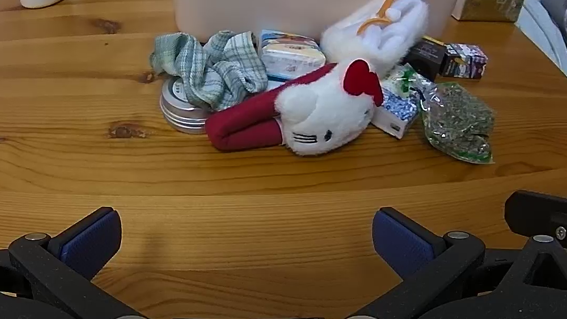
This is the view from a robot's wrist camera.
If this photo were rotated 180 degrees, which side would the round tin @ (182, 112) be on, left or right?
right
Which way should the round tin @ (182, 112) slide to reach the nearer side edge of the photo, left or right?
left
